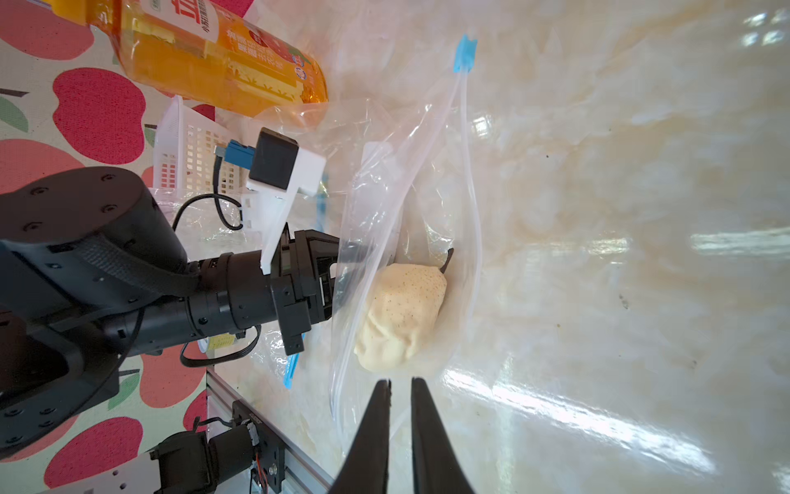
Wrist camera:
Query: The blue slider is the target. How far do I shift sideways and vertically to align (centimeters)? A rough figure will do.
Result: 5 to the right; 11 up
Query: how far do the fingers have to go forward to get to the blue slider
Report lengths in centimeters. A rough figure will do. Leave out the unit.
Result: 19
